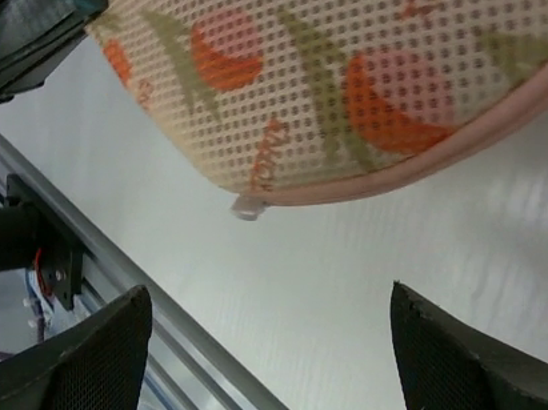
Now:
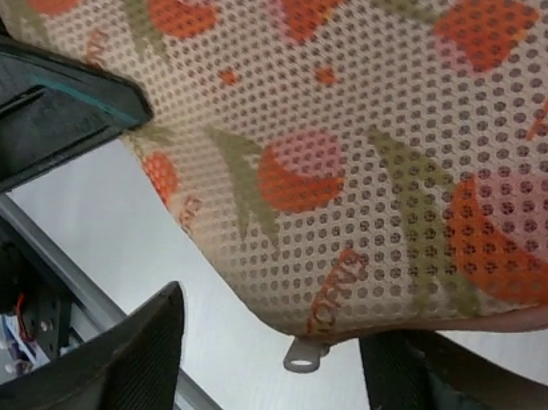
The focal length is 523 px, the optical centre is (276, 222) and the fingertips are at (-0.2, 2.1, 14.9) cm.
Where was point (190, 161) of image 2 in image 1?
[136, 45]
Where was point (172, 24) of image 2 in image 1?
out of view
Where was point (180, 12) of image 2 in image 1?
out of view
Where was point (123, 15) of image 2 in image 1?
out of view
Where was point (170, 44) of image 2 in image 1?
out of view
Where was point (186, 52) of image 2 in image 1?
out of view
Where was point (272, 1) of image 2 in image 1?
out of view
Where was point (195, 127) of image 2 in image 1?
[135, 11]
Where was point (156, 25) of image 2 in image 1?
out of view
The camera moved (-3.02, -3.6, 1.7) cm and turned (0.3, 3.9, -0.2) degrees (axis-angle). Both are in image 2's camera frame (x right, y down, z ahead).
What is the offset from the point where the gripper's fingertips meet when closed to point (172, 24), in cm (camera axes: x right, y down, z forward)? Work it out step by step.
Match in image 1: out of view, so can't triangulate
Depth by eye ≈ 15.1 cm
Right of the camera = (x - centre x) * depth / focal length = (172 - 276) * 15.1 / 523 = -3.0 cm
Down from the camera = (y - centre y) * depth / focal length = (24 - 222) * 15.1 / 523 = -5.7 cm
From the fingertips = (right, down, depth) - fingertips = (-3.0, -5.7, 15.1) - (-0.2, 2.1, 14.9) = (-2.8, -7.8, 0.2) cm
Would the fingertips close on that exact spot? no
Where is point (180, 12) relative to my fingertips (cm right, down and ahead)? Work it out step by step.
Match in image 1: out of view, so can't triangulate
Depth by eye ≈ 14.9 cm
Right of the camera = (x - centre x) * depth / focal length = (180 - 276) * 14.9 / 523 = -2.7 cm
Down from the camera = (y - centre y) * depth / focal length = (12 - 222) * 14.9 / 523 = -6.0 cm
From the fingertips = (right, down, depth) - fingertips = (-2.7, -6.0, 14.9) - (-0.2, 2.1, 14.9) = (-2.5, -8.1, 0.0) cm
Would the fingertips close on that exact spot? no
